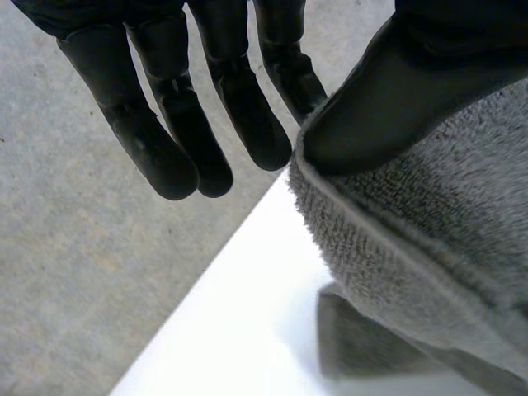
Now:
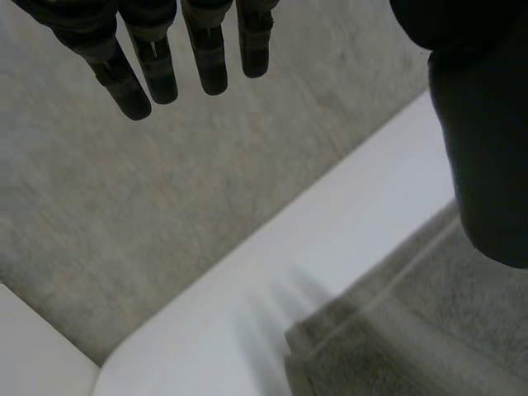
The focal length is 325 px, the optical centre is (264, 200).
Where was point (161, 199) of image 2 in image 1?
[107, 263]
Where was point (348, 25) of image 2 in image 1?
[253, 53]
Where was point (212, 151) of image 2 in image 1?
[147, 205]
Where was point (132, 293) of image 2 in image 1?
[100, 357]
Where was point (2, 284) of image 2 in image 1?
out of view
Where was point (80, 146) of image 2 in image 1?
[7, 236]
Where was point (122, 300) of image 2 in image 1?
[92, 367]
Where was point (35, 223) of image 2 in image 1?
out of view
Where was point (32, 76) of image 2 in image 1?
out of view
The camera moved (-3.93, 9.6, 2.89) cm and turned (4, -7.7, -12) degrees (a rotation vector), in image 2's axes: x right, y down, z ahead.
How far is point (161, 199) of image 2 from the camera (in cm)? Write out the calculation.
Match in image 1: (107, 263)
Lens distortion: small
Corrected for the turn = (107, 263) rotated by (-4, 7.7, 12) degrees = (145, 254)
Disparity in y = 254 - 199 = 55 px
Pixels from centre = 254 - 200 = 54 px
Depth = (focal length × move down - pixels from centre × move ahead) / disparity = (325 × 9.6 - 54 × 2.89) / 55 = (3120 - 156.06) / 55 = 2963.94 / 55 = 53.9 cm
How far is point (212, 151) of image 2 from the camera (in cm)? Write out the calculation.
Match in image 1: (147, 205)
Lens distortion: small
Corrected for the turn = (147, 205) rotated by (-4, 7.7, 12) degrees = (193, 208)
Disparity in y = 208 - 151 = 57 px
Pixels from centre = 208 - 200 = 8 px
Depth = (focal length × move down - pixels from centre × move ahead) / disparity = (325 × 9.6 - 8 × 2.89) / 57 = (3120 - 23.12) / 57 = 3096.88 / 57 = 54.3 cm
